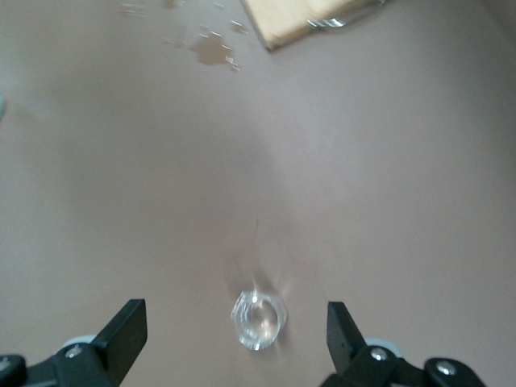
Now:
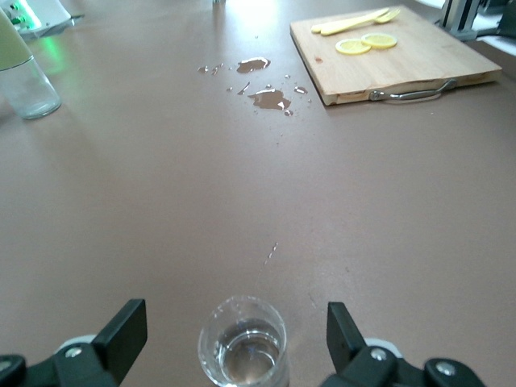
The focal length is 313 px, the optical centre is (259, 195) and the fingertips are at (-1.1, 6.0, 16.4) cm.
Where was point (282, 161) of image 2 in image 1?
[243, 129]
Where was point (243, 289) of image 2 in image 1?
[238, 271]
